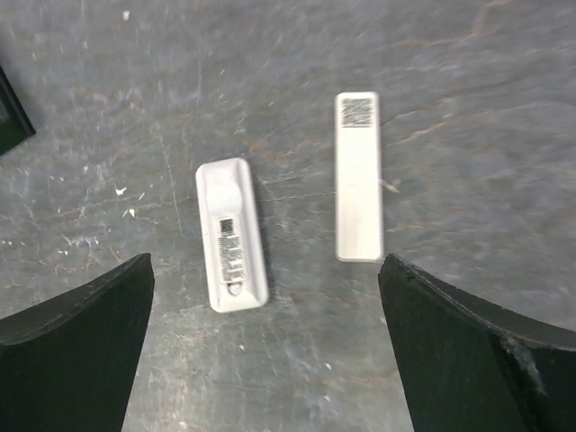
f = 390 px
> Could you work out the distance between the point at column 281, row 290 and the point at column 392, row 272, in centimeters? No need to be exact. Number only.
20
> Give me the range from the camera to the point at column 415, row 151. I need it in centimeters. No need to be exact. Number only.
35
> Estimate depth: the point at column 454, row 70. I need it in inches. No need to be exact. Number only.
15
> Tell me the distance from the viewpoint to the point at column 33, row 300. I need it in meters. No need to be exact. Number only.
0.34
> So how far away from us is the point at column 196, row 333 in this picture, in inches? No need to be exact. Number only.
13
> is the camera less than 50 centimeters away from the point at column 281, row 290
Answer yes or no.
Yes.
